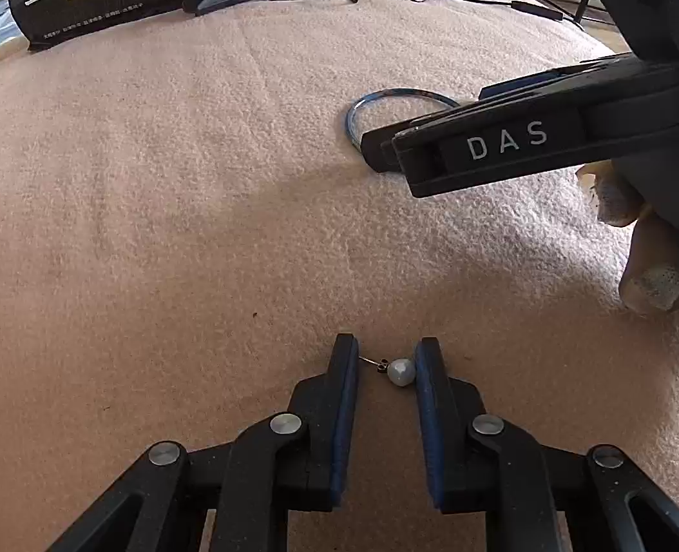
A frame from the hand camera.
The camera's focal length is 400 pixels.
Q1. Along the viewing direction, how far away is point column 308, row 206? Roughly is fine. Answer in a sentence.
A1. Point column 308, row 206 sits about 6 inches away.

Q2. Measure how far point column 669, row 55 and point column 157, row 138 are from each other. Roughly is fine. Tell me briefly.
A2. Around 8 inches.

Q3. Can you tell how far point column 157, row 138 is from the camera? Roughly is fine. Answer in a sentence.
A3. I'd estimate 7 inches.

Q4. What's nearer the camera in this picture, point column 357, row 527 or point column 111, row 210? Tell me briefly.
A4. Point column 357, row 527, by the look of it.

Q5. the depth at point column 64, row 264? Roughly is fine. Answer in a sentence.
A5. I'd say 5 inches.

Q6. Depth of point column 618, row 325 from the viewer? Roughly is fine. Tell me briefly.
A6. 5 inches, roughly.

